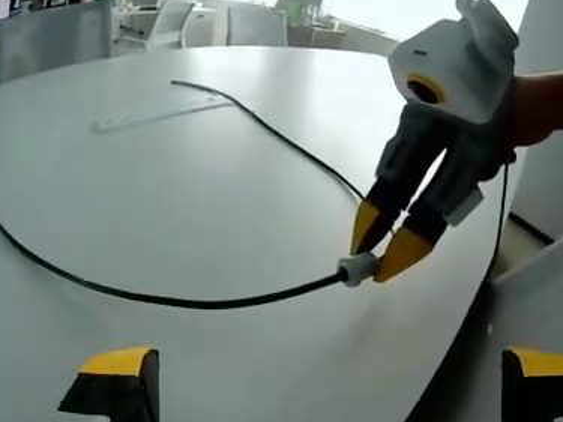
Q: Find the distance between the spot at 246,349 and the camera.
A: The spot at 246,349 sits about 24.0 cm away.
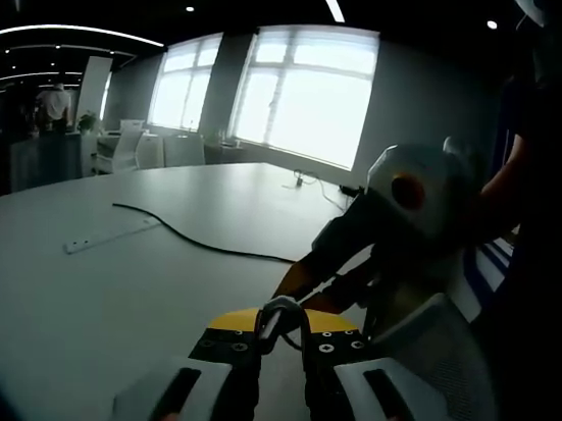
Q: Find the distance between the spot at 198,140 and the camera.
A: The spot at 198,140 sits about 196.7 cm away.
